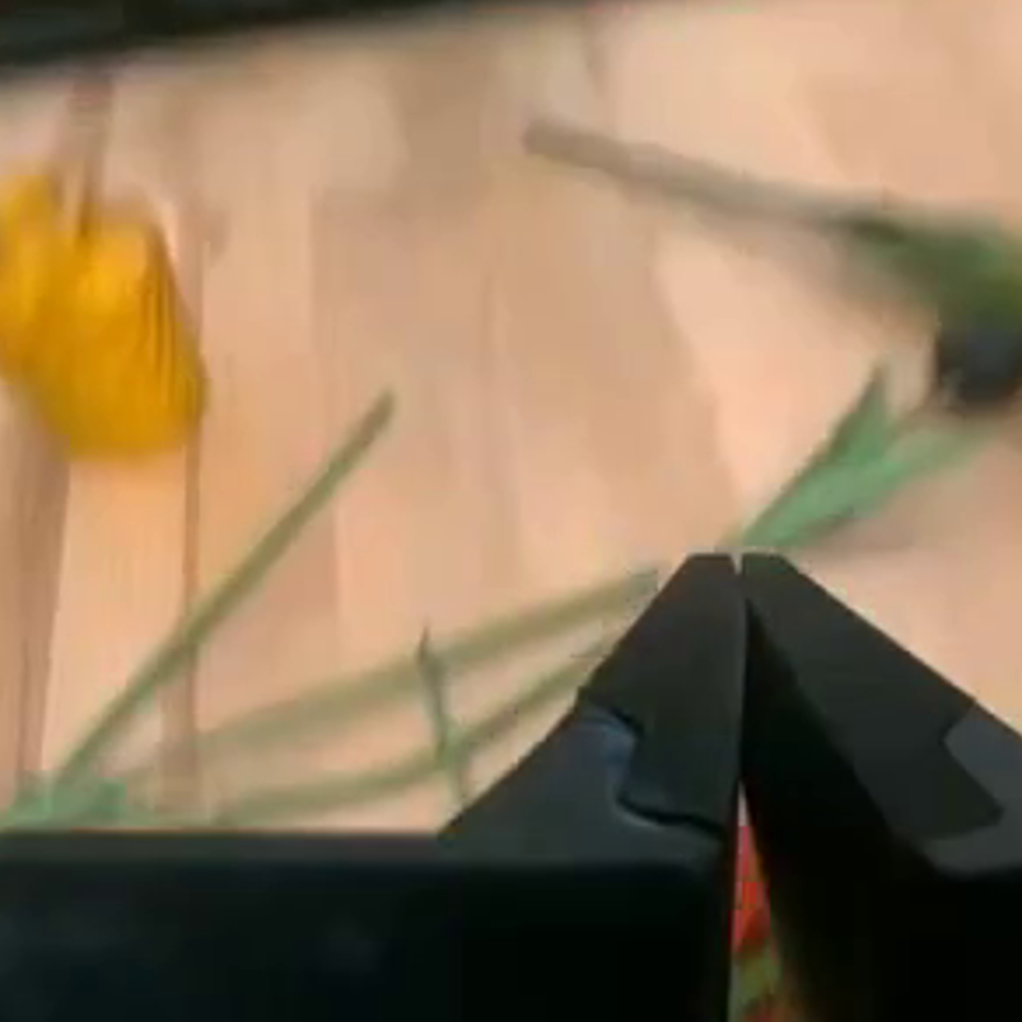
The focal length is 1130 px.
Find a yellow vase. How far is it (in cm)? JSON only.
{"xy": [64, 306], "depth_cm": 36.1}
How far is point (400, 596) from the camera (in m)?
0.38
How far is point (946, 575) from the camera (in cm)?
37.6
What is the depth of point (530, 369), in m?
0.44
